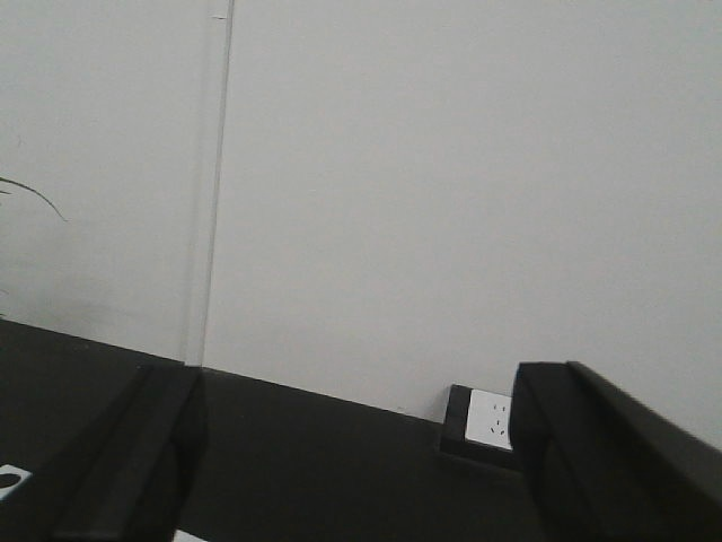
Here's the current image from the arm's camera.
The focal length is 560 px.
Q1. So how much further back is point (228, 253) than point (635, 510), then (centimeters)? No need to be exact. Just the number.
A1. 86

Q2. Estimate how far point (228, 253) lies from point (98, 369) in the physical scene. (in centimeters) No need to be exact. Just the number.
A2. 28

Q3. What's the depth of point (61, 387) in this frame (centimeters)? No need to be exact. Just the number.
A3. 83

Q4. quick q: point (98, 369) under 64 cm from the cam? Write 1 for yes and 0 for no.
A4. 0

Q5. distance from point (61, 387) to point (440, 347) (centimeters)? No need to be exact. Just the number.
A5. 57

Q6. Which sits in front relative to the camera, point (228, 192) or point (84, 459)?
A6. point (84, 459)

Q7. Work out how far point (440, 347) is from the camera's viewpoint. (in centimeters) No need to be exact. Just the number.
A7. 87

